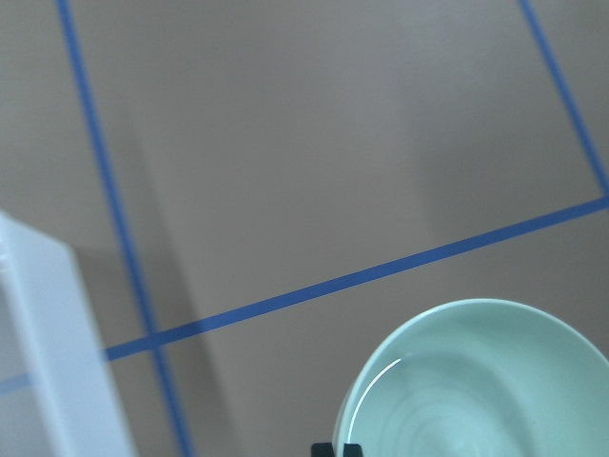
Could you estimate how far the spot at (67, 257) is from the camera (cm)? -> About 34.1 centimetres from the camera.
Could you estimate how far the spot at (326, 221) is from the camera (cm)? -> Roughly 36.2 centimetres.
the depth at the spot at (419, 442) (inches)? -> Depth: 8.5 inches.
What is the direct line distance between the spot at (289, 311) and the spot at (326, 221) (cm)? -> I get 7.9 centimetres.
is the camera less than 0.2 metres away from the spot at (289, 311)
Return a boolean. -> false
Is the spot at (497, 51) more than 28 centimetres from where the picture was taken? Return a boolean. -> true
